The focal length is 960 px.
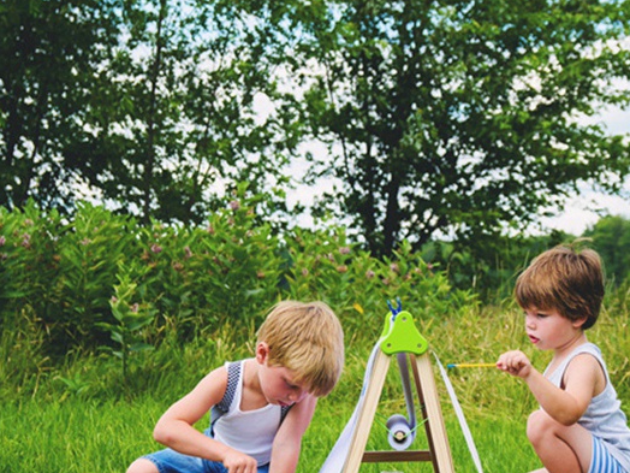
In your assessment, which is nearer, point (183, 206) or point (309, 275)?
point (309, 275)

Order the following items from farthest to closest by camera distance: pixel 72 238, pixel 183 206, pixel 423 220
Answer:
1. pixel 423 220
2. pixel 183 206
3. pixel 72 238

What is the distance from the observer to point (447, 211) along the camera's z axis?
20970 mm

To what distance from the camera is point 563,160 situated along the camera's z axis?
2173 centimetres

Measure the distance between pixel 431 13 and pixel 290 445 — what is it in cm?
1930

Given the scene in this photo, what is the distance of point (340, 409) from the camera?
22.2 ft

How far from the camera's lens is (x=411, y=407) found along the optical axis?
3325mm

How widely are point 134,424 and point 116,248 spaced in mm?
2375

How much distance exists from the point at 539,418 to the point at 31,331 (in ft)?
17.2

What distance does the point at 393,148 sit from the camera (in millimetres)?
21524

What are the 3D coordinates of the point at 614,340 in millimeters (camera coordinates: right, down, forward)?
(2305, 794, 7318)

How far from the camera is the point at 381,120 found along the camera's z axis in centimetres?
2245

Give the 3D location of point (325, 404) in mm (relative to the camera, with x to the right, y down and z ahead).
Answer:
(74, 1215, 6924)

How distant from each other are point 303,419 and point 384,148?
1984cm

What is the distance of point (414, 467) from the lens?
17.2 feet

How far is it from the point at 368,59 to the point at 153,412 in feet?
57.4

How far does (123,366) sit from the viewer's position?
7.02 metres

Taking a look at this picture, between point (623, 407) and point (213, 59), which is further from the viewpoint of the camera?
point (213, 59)

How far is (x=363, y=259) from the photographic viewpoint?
8965 millimetres

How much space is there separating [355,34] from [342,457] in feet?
55.8

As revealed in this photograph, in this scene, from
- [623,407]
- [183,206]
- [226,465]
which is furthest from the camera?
[183,206]

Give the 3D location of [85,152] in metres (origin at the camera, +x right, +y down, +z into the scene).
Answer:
(-4.23, -1.56, 17.95)

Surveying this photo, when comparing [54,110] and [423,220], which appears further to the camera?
[423,220]
